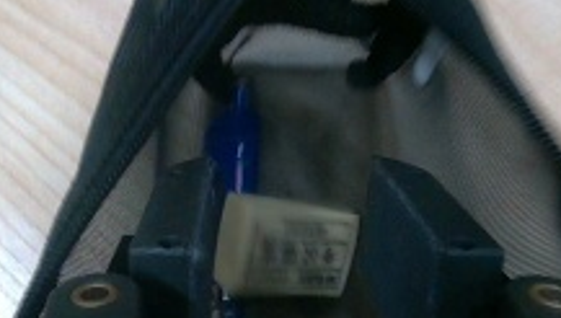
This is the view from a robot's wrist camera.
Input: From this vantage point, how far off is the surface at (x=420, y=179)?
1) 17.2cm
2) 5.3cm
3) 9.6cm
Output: 3) 9.6cm
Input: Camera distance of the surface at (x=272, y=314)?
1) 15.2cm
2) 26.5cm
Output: 1) 15.2cm
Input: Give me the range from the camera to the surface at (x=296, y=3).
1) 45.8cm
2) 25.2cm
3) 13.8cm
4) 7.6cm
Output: 3) 13.8cm
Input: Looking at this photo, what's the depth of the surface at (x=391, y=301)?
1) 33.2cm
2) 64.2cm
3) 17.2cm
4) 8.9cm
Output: 4) 8.9cm
